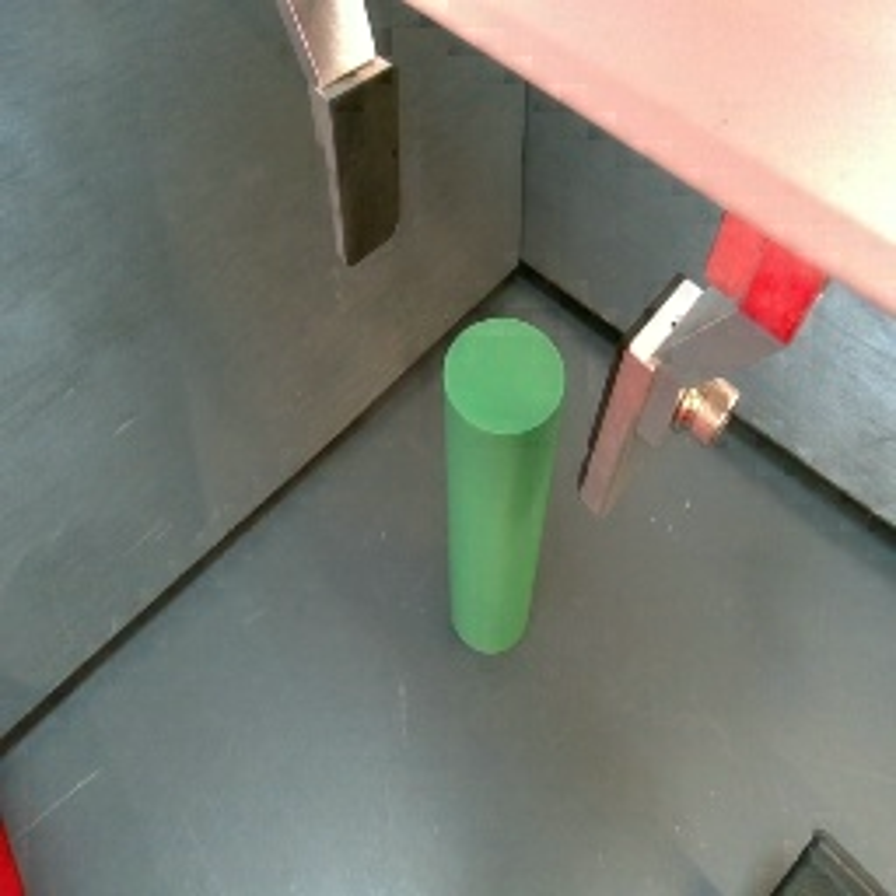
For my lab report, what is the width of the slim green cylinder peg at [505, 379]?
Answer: 28 millimeters
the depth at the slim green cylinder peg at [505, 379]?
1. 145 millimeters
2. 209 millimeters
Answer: 1.
